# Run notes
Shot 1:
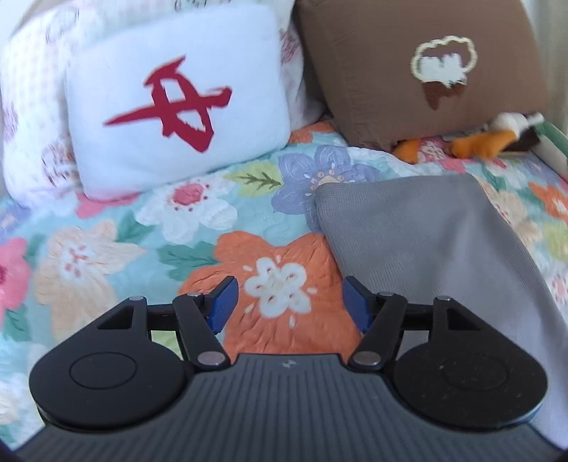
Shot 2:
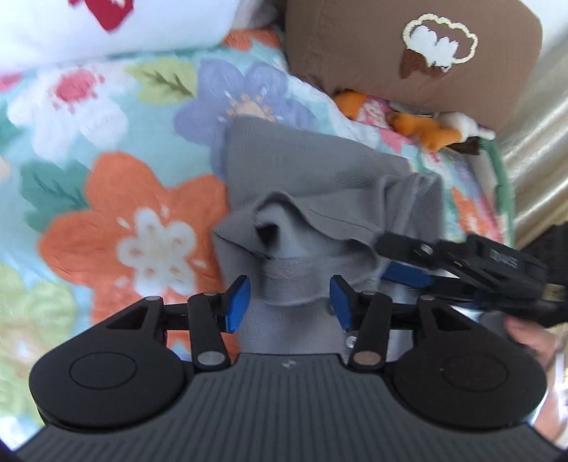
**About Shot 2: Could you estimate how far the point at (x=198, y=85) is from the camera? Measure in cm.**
22.8 cm

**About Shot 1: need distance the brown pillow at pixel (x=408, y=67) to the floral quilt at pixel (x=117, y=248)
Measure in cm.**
47.5 cm

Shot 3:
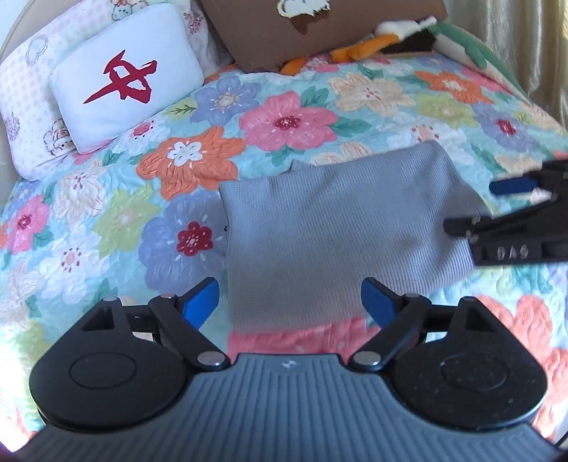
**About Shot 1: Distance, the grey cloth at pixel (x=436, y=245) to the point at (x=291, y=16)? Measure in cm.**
42.8 cm

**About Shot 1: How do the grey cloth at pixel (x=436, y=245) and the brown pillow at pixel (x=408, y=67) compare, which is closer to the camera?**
the grey cloth

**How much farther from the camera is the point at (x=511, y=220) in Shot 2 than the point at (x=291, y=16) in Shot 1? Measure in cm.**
15.5 cm

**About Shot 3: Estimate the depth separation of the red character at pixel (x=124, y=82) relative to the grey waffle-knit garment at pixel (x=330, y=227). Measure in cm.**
16.7 cm

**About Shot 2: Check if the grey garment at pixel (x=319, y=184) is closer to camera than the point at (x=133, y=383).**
no

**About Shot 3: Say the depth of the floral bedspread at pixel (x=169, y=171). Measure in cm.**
36.6 cm

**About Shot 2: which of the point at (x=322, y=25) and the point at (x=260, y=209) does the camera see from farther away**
the point at (x=322, y=25)

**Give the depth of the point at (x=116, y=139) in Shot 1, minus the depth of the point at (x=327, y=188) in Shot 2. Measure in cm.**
4.1 cm

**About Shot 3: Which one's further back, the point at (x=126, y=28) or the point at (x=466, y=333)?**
the point at (x=126, y=28)

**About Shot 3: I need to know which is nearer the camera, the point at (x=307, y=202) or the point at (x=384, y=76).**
the point at (x=307, y=202)

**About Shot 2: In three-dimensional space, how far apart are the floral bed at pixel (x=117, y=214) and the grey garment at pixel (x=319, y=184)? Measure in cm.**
17.3 cm

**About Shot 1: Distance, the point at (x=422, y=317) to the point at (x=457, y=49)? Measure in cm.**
47.0 cm

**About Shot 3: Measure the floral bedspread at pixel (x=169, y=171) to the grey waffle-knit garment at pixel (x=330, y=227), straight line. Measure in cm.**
26.0 cm

